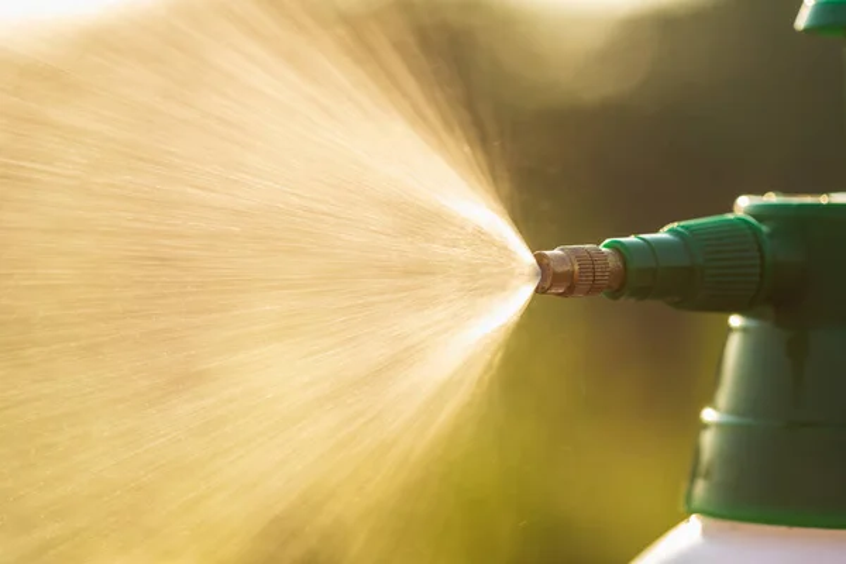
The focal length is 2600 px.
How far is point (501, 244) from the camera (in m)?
0.576
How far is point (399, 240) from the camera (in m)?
0.582
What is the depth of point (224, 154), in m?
0.648
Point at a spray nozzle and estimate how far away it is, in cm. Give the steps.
Position in the image: (667, 265)
Endpoints: (540, 274), (766, 260)
Size in the image = √((766 - 540)² + (274 - 260)²) = 226 px
Actual size ≈ 4.9 cm
Depth = focal length × actual size / size in the image = 2600 × 4.9 / 226 = 56.4 cm
